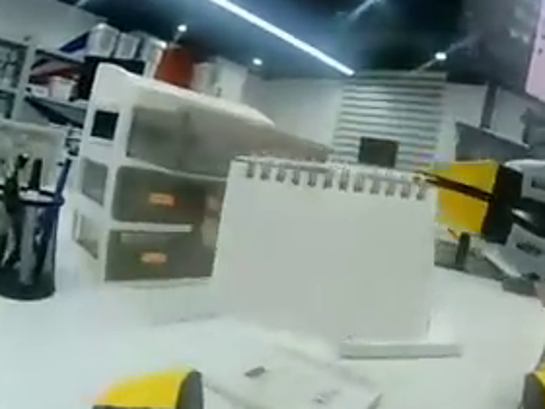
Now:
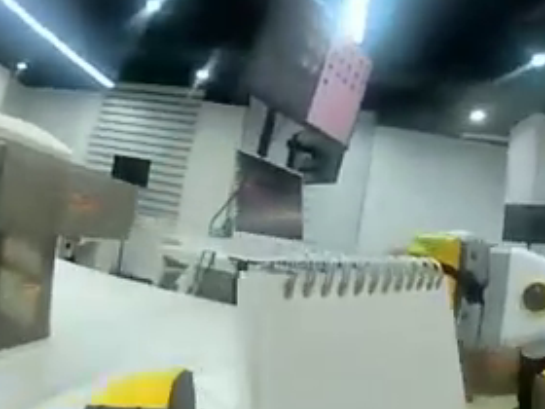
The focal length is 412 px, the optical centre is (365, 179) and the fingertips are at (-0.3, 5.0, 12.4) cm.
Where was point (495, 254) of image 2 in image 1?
out of view
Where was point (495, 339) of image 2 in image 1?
out of view
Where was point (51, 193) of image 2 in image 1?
[244, 150]
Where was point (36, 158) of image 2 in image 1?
[229, 124]
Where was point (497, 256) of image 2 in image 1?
out of view
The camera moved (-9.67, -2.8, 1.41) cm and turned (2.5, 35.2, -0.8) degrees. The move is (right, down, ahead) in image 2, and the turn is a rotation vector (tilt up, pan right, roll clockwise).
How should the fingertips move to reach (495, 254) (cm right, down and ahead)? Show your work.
Match in image 1: out of view, so can't triangulate
Estimated depth ≈ 29.9 cm
Right of the camera ≈ 9.9 cm
Down from the camera ≈ 5.7 cm
Offset = (right, down, depth) − fingertips = (9.9, 5.7, 29.9) − (-0.3, 5.0, 12.4) = (10.2, 0.7, 17.5) cm
Between the fingers? no
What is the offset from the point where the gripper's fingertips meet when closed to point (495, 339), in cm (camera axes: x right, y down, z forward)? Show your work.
Match in image 1: out of view, so can't triangulate
Estimated depth ≈ 27.6 cm
Right of the camera ≈ 9.6 cm
Down from the camera ≈ 11.7 cm
Offset = (right, down, depth) − fingertips = (9.6, 11.7, 27.6) − (-0.3, 5.0, 12.4) = (9.9, 6.7, 15.2) cm
Between the fingers? no
